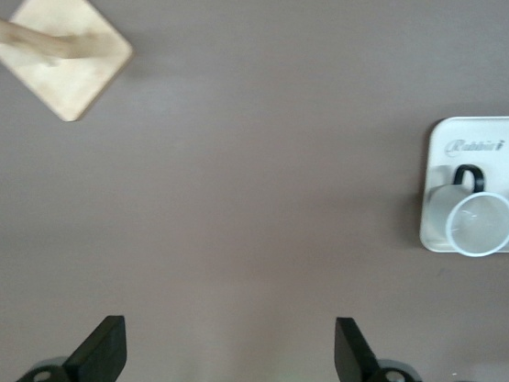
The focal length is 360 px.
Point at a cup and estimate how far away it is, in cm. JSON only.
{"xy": [476, 220], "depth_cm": 58.5}
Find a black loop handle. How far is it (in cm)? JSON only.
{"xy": [479, 175], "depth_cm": 49.8}
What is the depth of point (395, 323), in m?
0.642
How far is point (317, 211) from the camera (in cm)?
59.7
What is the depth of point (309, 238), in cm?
61.0
